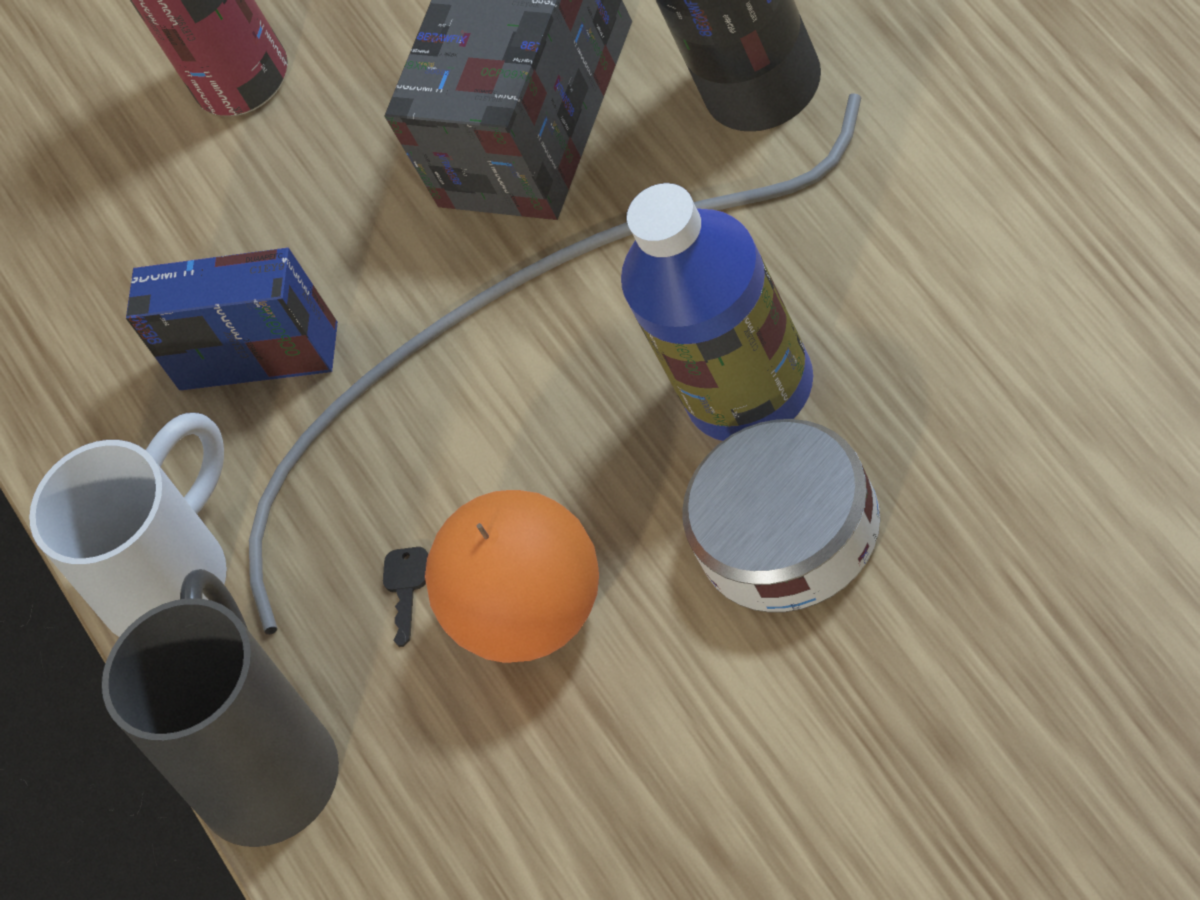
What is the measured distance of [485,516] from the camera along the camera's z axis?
1.70 metres

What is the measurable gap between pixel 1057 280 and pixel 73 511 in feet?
1.55

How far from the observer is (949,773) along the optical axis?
1.65 m

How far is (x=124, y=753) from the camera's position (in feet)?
8.64

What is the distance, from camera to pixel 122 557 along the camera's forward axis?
174.8 cm

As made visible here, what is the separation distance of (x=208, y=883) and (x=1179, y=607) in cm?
106.4

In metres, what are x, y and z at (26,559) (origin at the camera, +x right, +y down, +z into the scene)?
(-0.412, 0.079, 2.748)

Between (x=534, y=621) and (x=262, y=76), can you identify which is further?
(x=262, y=76)

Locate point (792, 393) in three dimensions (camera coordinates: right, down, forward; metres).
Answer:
(0.088, -0.026, 1.755)

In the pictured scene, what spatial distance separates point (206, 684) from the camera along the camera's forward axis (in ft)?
5.69

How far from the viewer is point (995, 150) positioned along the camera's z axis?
71.27 inches

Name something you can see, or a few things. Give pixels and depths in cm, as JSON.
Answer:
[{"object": "box", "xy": [505, 99], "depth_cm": 181.3}, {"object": "bottle", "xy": [712, 314], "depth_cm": 168.3}]

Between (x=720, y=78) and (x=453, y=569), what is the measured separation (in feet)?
0.96

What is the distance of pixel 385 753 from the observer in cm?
173.9

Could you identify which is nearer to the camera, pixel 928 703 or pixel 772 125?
pixel 928 703

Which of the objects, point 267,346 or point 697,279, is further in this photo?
point 267,346

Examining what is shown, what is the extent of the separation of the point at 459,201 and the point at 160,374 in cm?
17.2

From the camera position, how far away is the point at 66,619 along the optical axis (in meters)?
2.71
